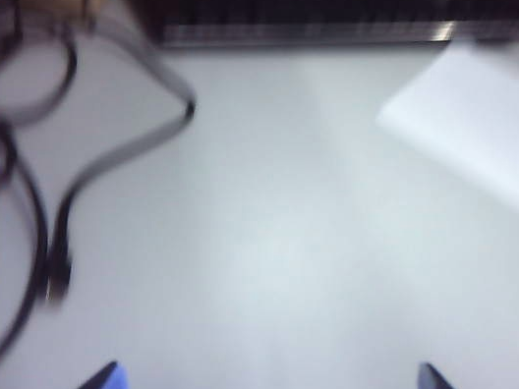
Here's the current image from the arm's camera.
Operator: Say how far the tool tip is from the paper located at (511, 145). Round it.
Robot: Estimated at 14 inches.
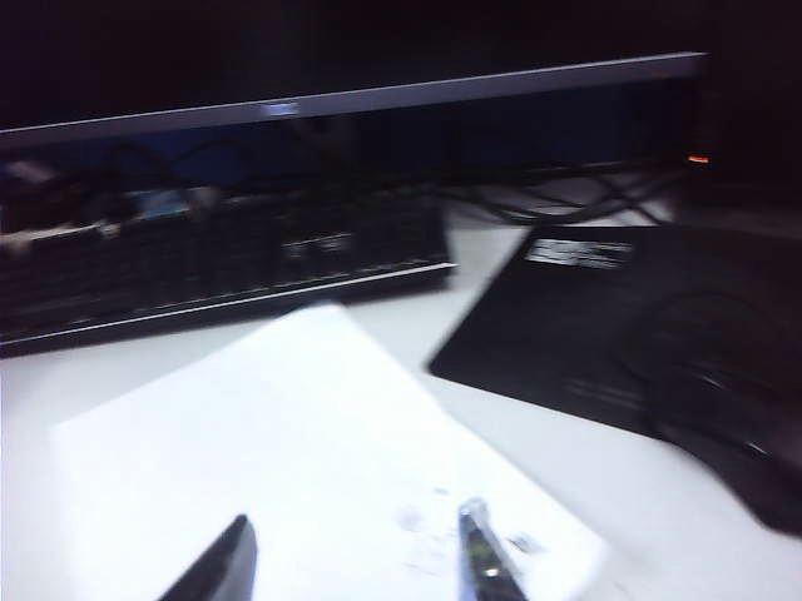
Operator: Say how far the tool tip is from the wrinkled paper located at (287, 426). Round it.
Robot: Estimated at 11 inches.
